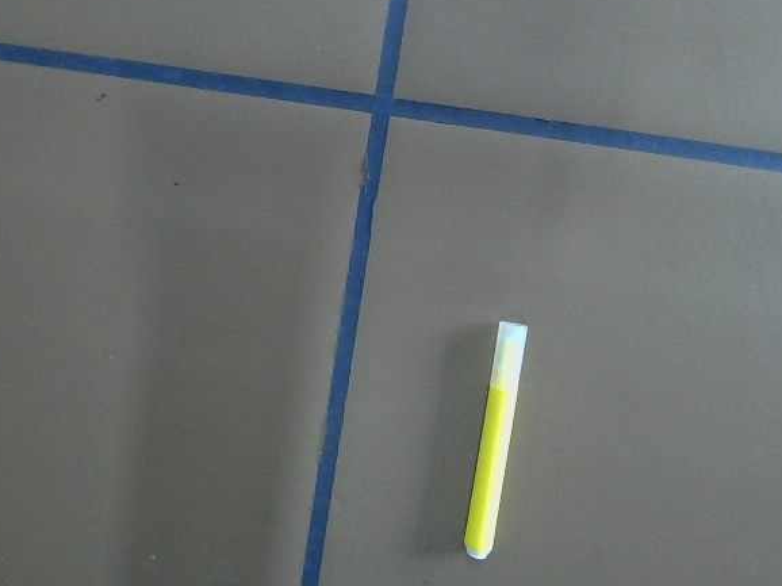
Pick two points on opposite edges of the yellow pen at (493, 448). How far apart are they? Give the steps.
Real size ≈ 13.3 cm
Edge pixels: (476, 558), (513, 324)
Size in the image = √((513 − 476)² + (558 − 324)²) = 237 px
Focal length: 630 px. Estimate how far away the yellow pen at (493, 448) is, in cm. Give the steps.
Depth = focal length × real size / size in the image = 630 × 13.3 / 237 = 35.4 cm
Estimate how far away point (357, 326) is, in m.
0.357
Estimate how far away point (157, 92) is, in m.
0.356
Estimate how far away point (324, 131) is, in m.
0.353
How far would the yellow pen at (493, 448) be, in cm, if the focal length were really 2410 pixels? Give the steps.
Depth = focal length × real size / size in the image = 2410 × 13.3 / 237 = 135.2 cm
